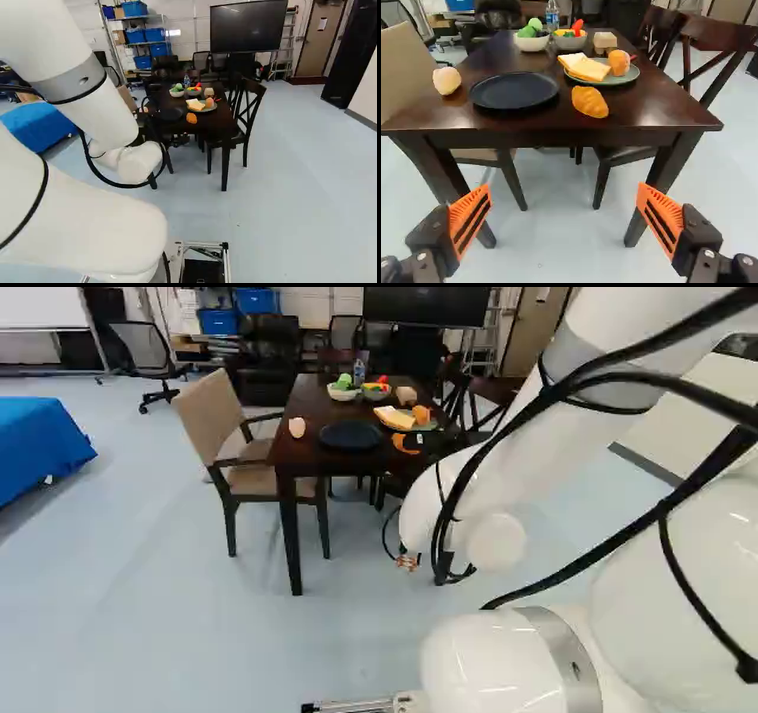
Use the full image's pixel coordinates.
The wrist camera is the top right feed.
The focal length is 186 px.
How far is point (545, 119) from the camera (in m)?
0.436
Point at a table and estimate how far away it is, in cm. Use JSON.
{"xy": [662, 109], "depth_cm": 47.2}
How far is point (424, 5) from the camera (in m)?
2.955
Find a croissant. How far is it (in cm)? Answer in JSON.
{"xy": [589, 102], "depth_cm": 43.3}
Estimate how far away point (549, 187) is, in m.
1.153
